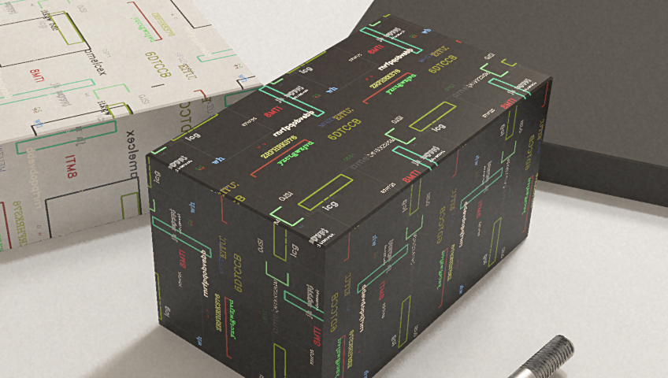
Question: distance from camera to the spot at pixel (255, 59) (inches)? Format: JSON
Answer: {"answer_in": 24.7}

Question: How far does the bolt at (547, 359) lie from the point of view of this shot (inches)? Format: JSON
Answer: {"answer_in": 16.8}

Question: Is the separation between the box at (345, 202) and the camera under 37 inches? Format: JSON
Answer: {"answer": true}

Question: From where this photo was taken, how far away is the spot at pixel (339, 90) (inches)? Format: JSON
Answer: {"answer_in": 17.6}

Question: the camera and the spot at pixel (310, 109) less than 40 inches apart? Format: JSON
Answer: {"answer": true}

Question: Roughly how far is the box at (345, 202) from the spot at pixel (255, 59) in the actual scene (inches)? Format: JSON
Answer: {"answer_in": 10.0}

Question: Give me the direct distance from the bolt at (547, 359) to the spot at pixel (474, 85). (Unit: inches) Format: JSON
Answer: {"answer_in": 4.2}

